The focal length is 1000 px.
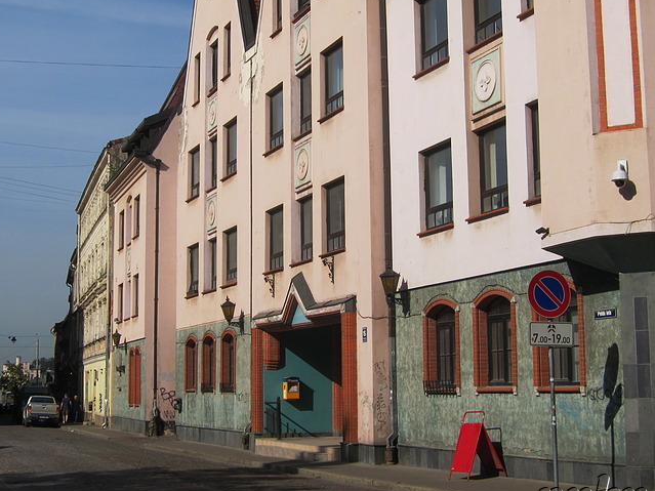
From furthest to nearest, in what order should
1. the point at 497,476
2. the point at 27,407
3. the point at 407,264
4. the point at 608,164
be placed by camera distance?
the point at 27,407
the point at 407,264
the point at 497,476
the point at 608,164

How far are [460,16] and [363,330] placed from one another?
6777mm

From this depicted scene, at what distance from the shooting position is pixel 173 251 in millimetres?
38692

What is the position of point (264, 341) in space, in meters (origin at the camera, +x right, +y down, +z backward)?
(-1.67, 2.57, -26.78)

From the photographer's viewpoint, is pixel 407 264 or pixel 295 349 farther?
pixel 295 349

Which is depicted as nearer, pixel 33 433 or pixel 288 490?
pixel 288 490

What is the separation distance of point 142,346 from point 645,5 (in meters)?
28.6

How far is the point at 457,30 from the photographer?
61.2 ft

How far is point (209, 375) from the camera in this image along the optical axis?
31.4 metres

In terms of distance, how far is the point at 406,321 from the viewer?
20156mm

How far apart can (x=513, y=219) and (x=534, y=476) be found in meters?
4.20

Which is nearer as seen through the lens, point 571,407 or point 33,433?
point 571,407

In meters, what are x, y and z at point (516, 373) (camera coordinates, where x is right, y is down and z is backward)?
(3.15, 2.14, -16.82)

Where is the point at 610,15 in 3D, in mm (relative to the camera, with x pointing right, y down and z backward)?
(3974, -3226, -14160)

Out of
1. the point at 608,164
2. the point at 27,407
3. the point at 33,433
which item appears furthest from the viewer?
the point at 27,407

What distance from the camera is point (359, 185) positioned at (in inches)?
854

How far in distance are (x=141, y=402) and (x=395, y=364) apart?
20491 millimetres

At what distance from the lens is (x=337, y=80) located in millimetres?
23640

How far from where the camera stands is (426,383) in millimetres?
19319

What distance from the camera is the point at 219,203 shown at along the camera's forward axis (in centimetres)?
3076

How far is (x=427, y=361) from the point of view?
19.3 m

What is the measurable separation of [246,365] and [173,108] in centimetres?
1480

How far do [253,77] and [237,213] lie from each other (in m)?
3.96
